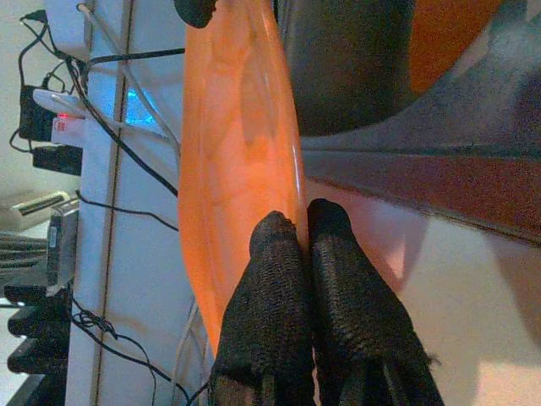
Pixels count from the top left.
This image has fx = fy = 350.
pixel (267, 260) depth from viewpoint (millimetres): 73
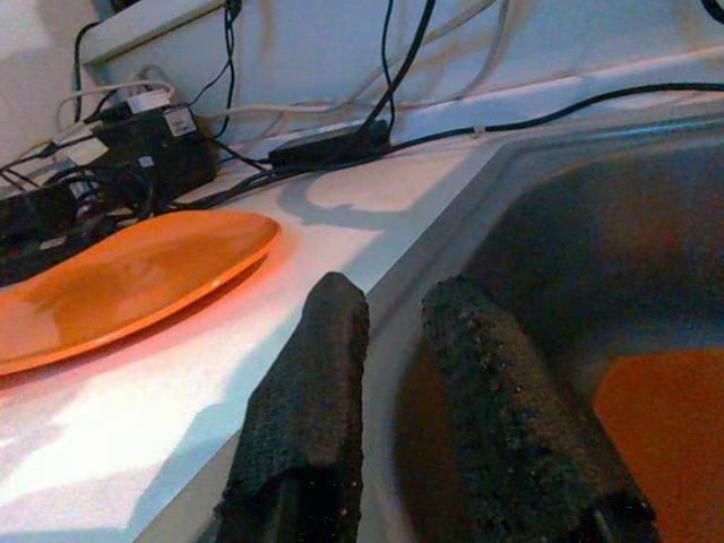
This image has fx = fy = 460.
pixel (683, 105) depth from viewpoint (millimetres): 351
